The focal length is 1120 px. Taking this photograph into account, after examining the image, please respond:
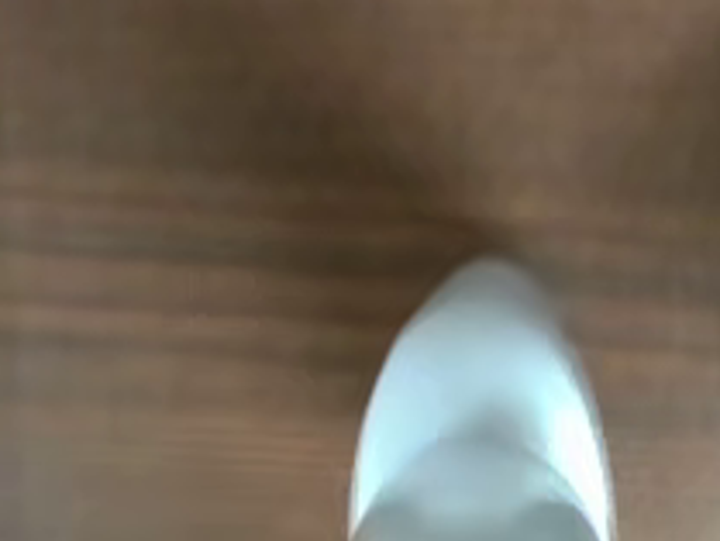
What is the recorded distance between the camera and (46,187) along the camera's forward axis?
237 mm

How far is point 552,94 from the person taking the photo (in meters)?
0.222

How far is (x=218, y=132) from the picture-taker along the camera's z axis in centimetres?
23.2

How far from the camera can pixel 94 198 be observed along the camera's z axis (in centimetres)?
23.6

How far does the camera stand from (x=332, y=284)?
0.231 meters

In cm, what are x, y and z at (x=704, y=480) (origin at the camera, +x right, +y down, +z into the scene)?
(7.0, 4.3, 22.4)

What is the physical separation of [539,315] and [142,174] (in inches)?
3.38

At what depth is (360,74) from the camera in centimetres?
22.7

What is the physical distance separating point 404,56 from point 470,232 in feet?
0.121

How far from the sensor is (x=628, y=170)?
0.222m

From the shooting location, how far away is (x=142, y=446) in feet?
0.783

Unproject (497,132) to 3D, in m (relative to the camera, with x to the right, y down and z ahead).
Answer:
(0.027, -0.027, 0.224)

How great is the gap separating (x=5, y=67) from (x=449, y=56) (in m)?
0.091

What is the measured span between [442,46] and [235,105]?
0.043 meters

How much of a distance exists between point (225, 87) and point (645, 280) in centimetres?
9.3

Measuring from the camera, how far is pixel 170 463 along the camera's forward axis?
23.8 centimetres

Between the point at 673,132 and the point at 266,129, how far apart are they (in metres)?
0.080

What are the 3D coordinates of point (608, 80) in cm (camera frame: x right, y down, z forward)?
(4.8, -3.6, 22.1)
